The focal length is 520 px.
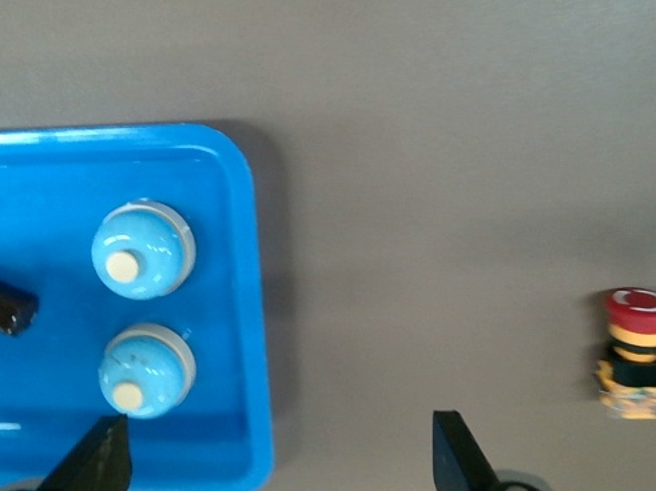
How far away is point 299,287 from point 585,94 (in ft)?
0.69

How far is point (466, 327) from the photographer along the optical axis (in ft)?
1.14

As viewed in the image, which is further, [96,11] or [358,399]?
[358,399]

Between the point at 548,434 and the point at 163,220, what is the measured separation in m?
0.30

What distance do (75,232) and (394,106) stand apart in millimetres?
230

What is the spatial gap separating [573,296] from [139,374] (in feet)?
0.94

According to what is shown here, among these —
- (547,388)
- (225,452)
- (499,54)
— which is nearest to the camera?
(499,54)

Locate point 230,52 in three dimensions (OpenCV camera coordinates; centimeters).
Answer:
(-5.9, -11.7, 30.8)

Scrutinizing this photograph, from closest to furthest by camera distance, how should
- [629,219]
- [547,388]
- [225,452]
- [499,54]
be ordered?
1. [499,54]
2. [629,219]
3. [547,388]
4. [225,452]

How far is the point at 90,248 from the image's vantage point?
1.156ft

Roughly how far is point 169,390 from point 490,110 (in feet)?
0.89

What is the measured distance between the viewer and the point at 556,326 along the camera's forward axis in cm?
34.3

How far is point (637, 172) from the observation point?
31.1cm

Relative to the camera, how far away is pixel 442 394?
365 mm

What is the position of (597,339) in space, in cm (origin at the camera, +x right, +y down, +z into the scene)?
(17.7, 6.2, 34.4)

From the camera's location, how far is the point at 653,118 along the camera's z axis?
301 millimetres

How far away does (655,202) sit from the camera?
1.034 feet

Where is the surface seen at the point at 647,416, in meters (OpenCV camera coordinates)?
(0.199, 0.107, 0.328)

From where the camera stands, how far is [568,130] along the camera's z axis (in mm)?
306

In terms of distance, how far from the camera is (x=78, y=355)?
0.38m

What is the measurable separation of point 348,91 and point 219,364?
20.9cm

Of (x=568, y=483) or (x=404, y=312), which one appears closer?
(x=404, y=312)

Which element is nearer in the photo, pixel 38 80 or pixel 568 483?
pixel 38 80
